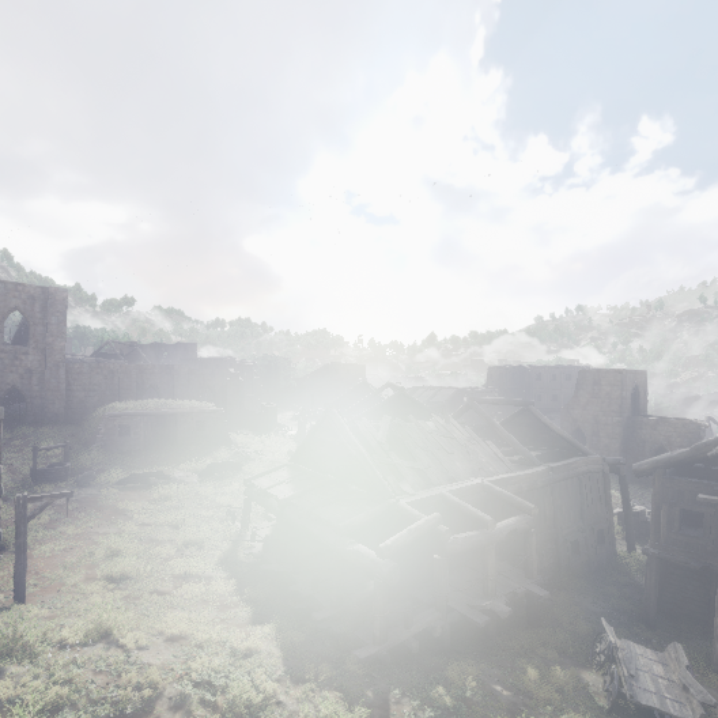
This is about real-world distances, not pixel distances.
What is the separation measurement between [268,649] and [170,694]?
9.41 ft

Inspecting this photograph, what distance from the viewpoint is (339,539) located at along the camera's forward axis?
1453 centimetres

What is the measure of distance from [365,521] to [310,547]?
5.43 metres

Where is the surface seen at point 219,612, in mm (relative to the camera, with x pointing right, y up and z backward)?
(-4694, -8610, -14262)

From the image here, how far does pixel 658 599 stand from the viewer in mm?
18271

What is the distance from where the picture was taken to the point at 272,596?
15.5 metres

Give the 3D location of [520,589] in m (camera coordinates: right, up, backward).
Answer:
(5.75, -8.30, -15.19)

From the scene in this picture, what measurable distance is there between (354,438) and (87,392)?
94.5ft

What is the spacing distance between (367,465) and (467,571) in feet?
18.3

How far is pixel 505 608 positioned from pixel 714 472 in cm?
1068

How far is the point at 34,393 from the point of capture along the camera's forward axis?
3376cm

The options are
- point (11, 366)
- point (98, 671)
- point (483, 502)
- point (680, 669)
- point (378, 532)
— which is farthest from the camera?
point (11, 366)

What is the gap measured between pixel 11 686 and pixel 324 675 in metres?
6.95

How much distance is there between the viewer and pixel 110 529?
66.5ft

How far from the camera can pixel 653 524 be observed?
16.9m

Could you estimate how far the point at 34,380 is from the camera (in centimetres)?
3381

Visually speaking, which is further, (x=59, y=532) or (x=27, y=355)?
(x=27, y=355)

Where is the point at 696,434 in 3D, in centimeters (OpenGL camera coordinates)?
(2880, -662, -3692)

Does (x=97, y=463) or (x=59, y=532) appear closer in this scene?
(x=59, y=532)

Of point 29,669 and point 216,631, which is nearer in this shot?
point 29,669

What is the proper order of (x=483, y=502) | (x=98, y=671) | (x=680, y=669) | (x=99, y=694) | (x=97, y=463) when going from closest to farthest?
(x=99, y=694)
(x=98, y=671)
(x=680, y=669)
(x=483, y=502)
(x=97, y=463)

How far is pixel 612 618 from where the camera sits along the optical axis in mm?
17069

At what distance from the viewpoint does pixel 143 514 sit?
2210 cm
